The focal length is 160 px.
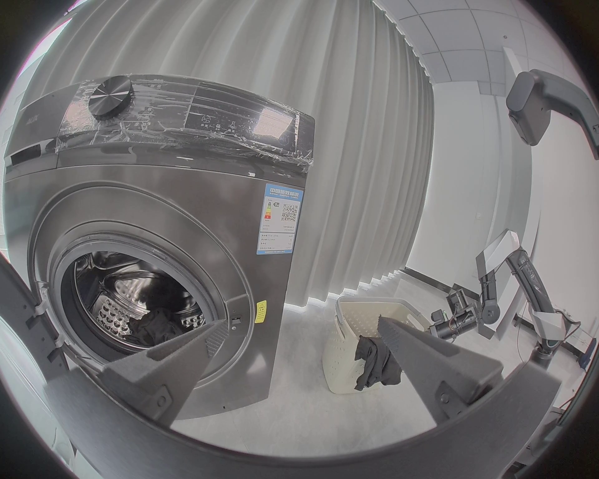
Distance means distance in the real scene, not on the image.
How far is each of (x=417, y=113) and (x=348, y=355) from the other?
204.8 centimetres

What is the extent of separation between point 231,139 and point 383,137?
3.962ft

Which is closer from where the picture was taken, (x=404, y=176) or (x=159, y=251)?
(x=159, y=251)

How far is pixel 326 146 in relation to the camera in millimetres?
774

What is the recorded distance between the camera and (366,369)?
0.355m

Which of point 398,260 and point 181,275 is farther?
point 398,260

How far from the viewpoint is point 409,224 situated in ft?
5.508

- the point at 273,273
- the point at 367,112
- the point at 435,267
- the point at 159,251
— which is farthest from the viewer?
the point at 435,267

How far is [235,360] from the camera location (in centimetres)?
29.8

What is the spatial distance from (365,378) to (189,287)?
1.609 ft

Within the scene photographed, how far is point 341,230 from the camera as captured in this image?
0.989 meters

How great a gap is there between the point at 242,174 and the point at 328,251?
88.7cm

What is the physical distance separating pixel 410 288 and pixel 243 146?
205.1 centimetres

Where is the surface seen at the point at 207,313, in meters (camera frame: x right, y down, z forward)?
(-0.154, 0.126, 0.238)

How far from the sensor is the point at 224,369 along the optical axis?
28.9cm

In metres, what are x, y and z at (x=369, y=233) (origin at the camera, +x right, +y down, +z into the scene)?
(0.556, -0.045, 1.224)

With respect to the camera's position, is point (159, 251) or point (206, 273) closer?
point (159, 251)

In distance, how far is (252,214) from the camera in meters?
0.227

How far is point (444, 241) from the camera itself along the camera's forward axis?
1648mm

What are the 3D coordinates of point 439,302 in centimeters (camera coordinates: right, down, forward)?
(148.4, 67.4, 130.8)

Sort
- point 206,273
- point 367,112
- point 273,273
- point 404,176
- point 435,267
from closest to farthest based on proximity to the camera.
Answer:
point 206,273, point 273,273, point 367,112, point 404,176, point 435,267

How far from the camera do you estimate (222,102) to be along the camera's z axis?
155mm

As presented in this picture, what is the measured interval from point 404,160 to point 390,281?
1293 mm
